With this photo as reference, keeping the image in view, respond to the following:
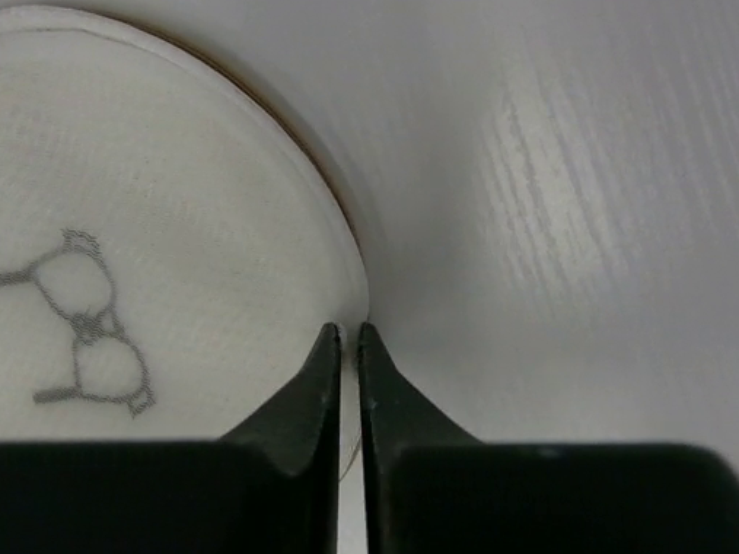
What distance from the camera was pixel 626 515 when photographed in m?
0.032

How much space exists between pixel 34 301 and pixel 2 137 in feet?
0.147

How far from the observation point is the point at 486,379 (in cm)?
15.1

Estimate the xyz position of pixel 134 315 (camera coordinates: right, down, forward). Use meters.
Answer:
(-0.064, 0.011, 0.155)

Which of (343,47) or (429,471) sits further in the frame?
(343,47)

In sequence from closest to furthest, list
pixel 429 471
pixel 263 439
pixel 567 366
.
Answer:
pixel 429 471, pixel 263 439, pixel 567 366

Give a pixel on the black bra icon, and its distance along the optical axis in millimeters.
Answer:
(79,324), 157 millimeters

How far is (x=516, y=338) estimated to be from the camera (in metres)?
0.146

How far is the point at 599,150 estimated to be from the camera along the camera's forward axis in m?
0.129

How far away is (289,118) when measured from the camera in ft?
0.438

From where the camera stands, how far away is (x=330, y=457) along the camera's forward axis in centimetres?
7.2

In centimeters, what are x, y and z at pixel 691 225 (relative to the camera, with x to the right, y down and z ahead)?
(7.5, -1.2, 13.2)

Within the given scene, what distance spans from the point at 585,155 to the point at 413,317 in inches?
2.22

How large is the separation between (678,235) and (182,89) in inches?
4.78

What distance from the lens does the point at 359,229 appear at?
0.141 meters

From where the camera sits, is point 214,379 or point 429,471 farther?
point 214,379

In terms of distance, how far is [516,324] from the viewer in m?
0.145

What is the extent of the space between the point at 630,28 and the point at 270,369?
0.119 m
